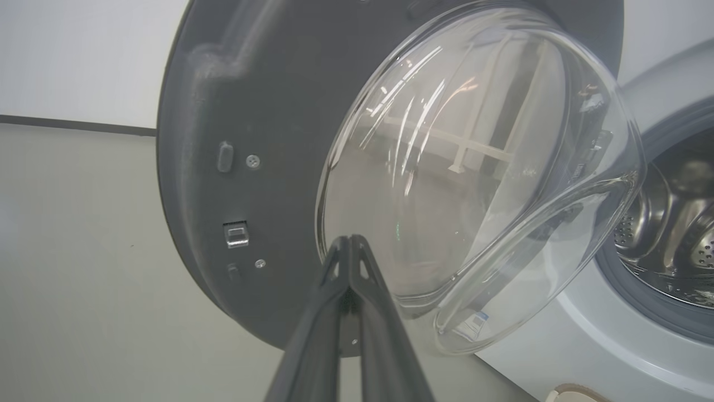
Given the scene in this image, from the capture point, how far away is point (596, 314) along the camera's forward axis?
416mm

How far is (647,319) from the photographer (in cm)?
37.6

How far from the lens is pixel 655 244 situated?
359mm

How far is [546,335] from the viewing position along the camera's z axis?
1.583ft

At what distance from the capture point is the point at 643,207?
14.08 inches

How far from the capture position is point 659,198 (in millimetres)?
347

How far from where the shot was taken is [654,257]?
361 millimetres

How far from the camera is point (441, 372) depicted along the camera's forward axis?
53.0 cm

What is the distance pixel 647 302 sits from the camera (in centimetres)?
37.3
